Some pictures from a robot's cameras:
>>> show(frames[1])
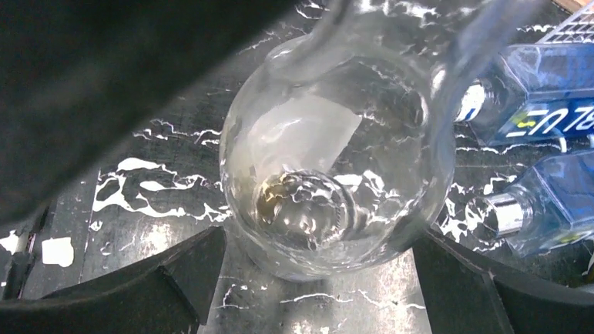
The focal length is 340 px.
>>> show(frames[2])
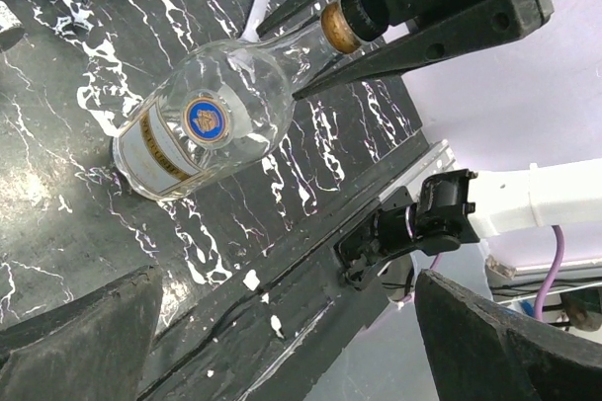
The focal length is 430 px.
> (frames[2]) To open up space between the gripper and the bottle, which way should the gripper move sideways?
Right.
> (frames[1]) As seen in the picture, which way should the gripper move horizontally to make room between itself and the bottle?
Left.
